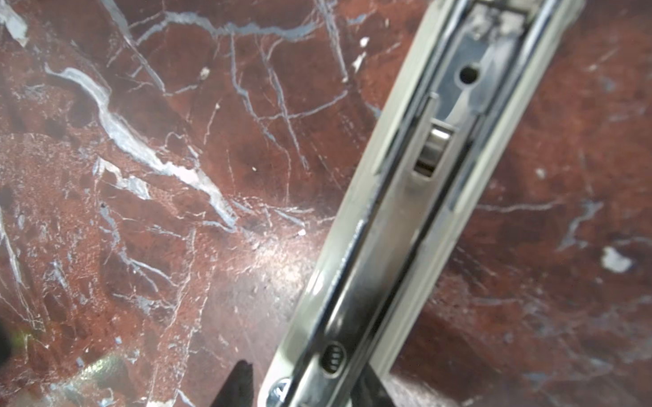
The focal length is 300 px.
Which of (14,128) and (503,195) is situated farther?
(14,128)

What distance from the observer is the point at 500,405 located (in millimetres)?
97

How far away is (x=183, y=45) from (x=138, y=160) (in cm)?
5.1

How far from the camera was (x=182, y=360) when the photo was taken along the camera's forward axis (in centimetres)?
13.4

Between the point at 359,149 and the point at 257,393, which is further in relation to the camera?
the point at 257,393

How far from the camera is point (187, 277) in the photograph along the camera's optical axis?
127 millimetres

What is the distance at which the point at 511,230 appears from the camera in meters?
0.091

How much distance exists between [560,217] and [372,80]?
6.3 centimetres

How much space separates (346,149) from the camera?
3.97 inches

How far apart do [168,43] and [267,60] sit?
1.78 inches

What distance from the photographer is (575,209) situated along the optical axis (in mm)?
86

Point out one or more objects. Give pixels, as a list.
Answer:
- beige-and-black stapler (404,192)

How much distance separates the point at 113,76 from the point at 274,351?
0.428 feet

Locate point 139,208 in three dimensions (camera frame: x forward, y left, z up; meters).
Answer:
(0.130, 0.086, -0.002)

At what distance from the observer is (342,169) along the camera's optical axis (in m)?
0.102

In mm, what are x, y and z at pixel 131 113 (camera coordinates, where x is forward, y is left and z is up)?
(125, 86, 37)

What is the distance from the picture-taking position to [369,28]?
0.094m

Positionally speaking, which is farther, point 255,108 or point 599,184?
point 255,108
